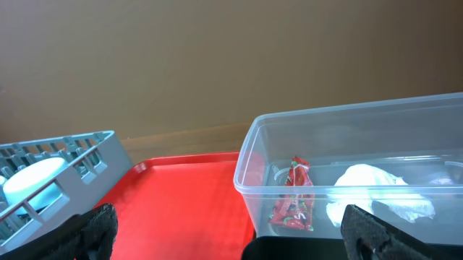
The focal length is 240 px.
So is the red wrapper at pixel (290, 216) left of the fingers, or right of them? Right
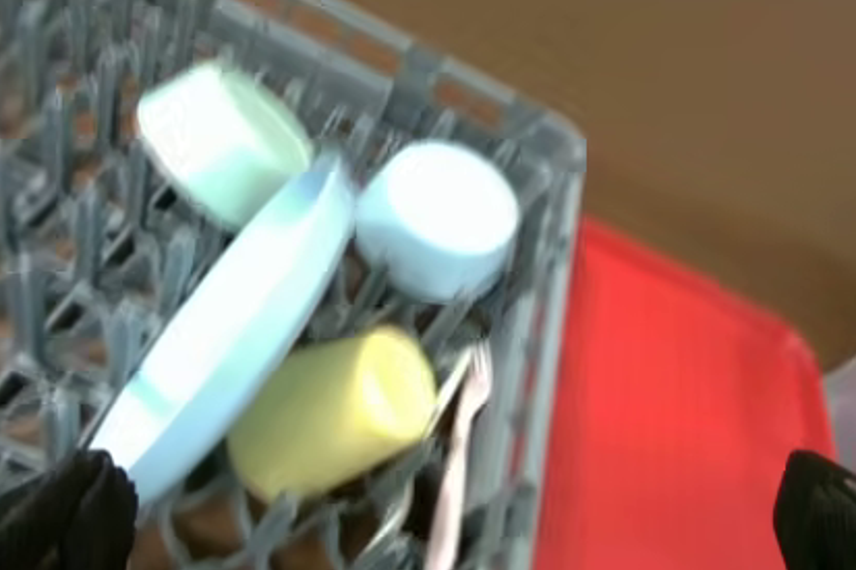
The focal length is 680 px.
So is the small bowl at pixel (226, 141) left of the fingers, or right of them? Left
